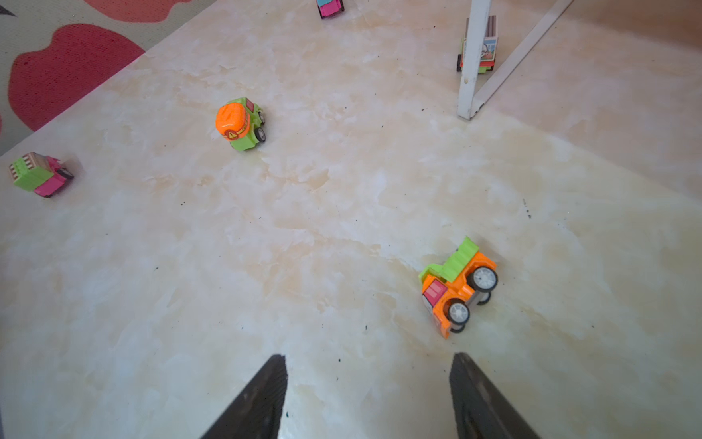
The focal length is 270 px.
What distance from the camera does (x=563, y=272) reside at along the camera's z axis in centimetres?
15.6

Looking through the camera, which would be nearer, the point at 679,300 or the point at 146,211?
the point at 679,300

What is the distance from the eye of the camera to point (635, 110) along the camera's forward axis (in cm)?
18.5

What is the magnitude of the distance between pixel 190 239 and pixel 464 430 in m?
0.235

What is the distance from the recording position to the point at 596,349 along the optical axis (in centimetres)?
13.7

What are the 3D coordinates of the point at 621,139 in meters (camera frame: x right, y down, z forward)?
(0.196, -0.054, 0.179)

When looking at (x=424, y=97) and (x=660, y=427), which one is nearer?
(x=660, y=427)

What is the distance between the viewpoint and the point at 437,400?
14.7 cm

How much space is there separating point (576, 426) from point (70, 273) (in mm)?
383

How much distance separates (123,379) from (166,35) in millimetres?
488

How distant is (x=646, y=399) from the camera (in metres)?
0.124

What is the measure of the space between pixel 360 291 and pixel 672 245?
190 millimetres

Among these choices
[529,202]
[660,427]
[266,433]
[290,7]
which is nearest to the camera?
[266,433]

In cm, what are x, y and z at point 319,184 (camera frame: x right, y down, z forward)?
(-2.6, -2.8, 22.8)

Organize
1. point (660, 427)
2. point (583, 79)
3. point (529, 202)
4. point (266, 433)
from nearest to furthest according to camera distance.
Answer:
point (266, 433) < point (660, 427) < point (529, 202) < point (583, 79)

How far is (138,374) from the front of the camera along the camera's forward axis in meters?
0.198

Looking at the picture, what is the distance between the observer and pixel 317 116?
0.263 meters

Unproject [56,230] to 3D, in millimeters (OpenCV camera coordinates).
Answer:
(-286, 10, 281)

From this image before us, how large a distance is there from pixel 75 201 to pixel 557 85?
0.470 m

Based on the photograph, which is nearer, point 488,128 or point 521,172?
point 521,172

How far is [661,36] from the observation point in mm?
206

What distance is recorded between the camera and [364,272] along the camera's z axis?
18.7 centimetres

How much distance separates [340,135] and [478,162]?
0.398 ft
